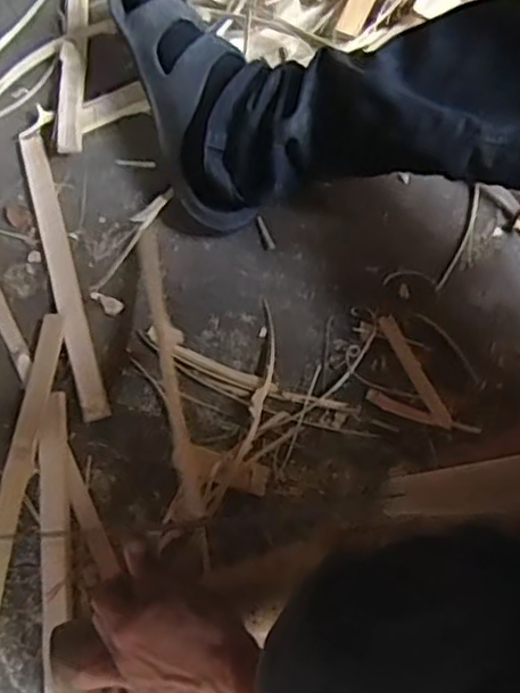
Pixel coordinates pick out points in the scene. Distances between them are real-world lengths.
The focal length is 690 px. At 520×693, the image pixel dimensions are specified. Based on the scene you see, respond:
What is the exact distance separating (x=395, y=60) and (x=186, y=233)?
0.233m

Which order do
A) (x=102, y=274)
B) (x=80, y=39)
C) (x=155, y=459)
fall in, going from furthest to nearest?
(x=80, y=39) → (x=102, y=274) → (x=155, y=459)

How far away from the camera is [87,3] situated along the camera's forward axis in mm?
735

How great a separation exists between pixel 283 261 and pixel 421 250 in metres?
0.124

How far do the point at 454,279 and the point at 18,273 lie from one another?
395 millimetres

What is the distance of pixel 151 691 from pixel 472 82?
1.473ft

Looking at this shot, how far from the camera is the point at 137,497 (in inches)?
22.21

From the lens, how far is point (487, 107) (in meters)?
0.481

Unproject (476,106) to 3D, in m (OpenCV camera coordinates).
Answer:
(0.147, -0.162, 0.487)

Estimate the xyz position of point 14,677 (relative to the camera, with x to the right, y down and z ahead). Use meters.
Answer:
(-0.190, 0.256, 0.516)

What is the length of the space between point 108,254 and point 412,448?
0.324 m

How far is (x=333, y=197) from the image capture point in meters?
0.654

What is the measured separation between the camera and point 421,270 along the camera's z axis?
0.627 m

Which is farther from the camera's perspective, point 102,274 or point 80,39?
point 80,39

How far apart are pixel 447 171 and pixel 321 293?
0.527ft

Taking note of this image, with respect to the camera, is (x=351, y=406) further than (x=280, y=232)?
No

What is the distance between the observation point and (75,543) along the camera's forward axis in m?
0.552

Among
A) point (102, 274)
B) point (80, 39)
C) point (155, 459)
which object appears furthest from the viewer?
point (80, 39)

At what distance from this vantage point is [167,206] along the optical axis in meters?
0.650

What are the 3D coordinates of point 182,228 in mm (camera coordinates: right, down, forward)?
(-72, -109, 657)

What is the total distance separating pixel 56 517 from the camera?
0.560 m

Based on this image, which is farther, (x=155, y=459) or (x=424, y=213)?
(x=424, y=213)

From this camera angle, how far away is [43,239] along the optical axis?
0.651 meters
